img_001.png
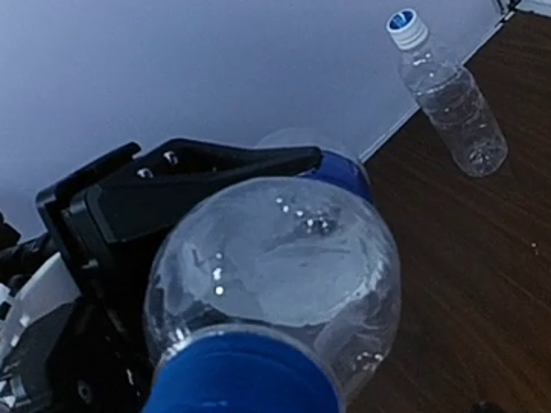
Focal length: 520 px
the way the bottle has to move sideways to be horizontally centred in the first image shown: left.
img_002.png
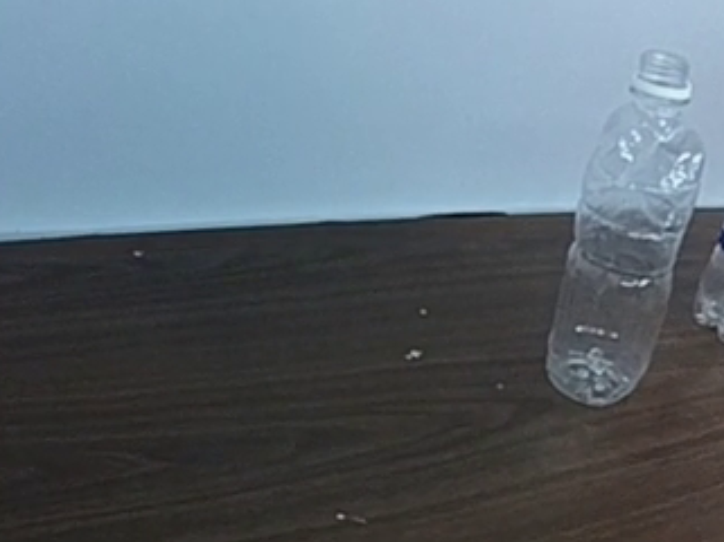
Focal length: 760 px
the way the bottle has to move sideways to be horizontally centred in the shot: left.
